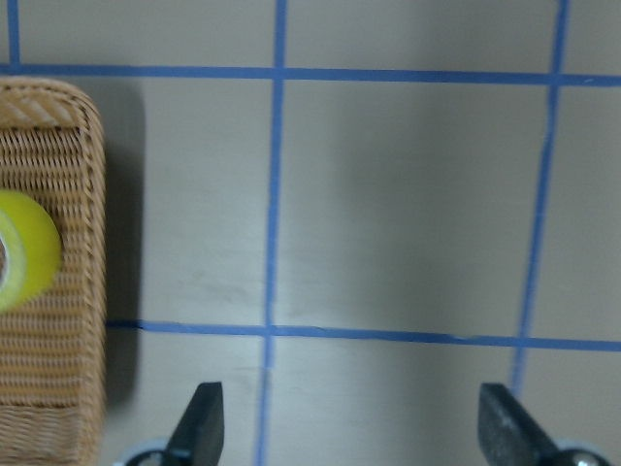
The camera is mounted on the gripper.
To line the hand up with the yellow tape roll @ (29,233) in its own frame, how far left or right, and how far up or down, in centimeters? You'd move 25.8 centimeters left and 3.4 centimeters up.
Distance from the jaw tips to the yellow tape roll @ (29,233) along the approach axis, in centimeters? 23.2 centimeters along the approach axis.
